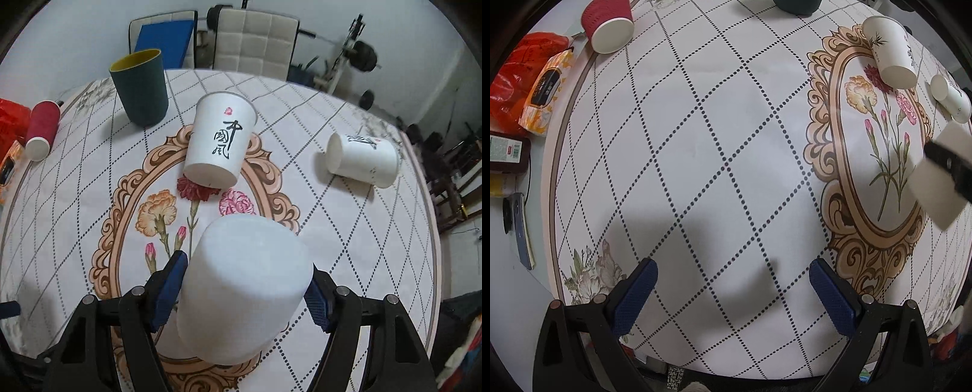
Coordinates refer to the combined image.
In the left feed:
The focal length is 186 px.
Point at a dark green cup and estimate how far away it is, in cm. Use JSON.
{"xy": [140, 88], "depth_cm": 17.1}
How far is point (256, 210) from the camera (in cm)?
19.3
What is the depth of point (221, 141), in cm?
16.6
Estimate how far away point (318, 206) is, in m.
0.201
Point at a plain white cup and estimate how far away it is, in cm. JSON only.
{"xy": [244, 284], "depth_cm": 7.7}
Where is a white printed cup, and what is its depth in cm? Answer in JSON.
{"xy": [220, 139], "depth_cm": 16.6}
